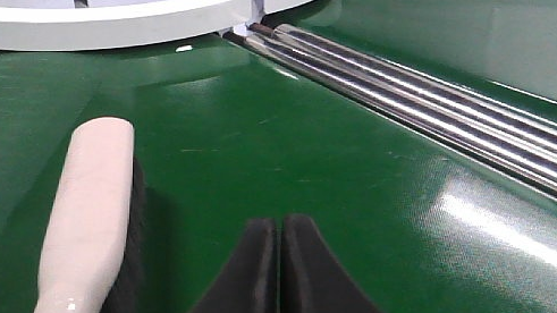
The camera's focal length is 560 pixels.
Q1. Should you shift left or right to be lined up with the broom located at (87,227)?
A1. Left.

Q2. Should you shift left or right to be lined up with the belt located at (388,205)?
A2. Right.

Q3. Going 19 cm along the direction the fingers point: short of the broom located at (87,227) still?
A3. No.

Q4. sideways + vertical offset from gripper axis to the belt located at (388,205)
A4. 77 mm to the right; 116 mm down.

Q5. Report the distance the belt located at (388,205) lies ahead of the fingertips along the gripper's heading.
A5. ~222 mm.

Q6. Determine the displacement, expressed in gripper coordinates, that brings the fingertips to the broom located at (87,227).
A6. 87 mm to the left; 73 mm down; 130 mm forward.

